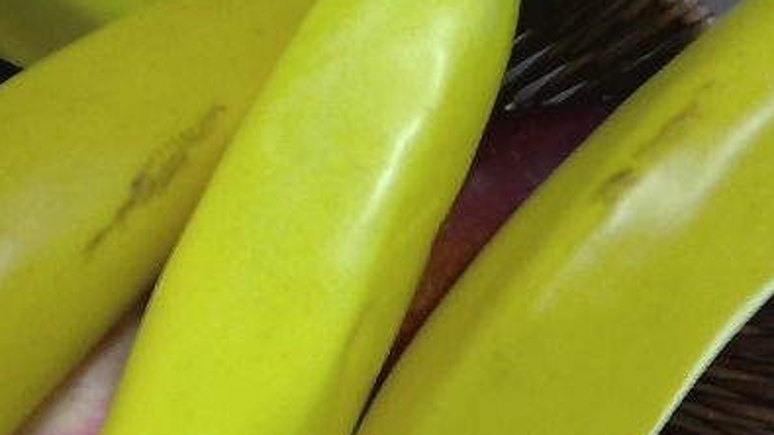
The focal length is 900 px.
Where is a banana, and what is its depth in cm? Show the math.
Pixel: (281, 298)
Opposite edges: (170, 265), (387, 349)
Apparent span = sqrt((387 - 170)^2 + (349 - 265)^2) = 233 px
Physical span ≈ 3.7 cm
Depth = focal length * physical span / apparent span = 900 * 3.7 / 233 = 14.3 cm
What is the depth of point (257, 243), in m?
0.135
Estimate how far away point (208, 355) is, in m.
0.134
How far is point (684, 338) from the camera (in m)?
0.126
